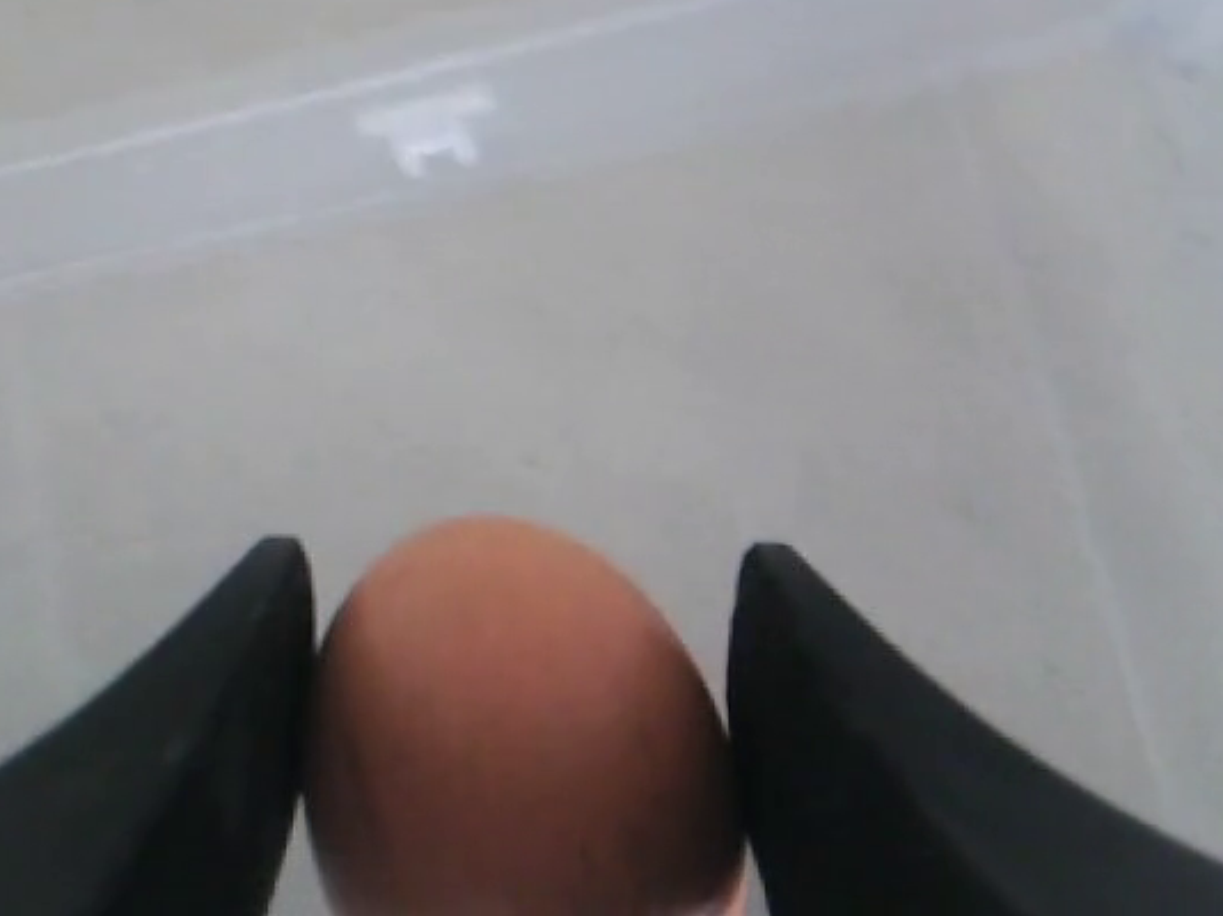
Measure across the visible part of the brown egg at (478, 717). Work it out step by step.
Actual size ≈ 3.8 cm
Edges: (314, 717), (717, 717)
Size in pixels = 717 - 314 = 403 px
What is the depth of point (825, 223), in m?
0.26
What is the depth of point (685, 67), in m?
0.27
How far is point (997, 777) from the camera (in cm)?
7.6
